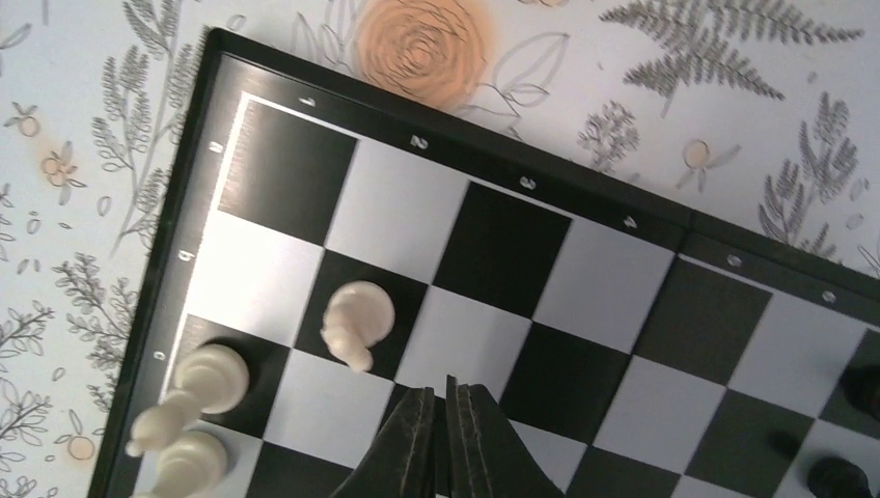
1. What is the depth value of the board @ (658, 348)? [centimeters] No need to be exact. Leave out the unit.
13
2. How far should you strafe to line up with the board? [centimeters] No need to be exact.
6 to the right
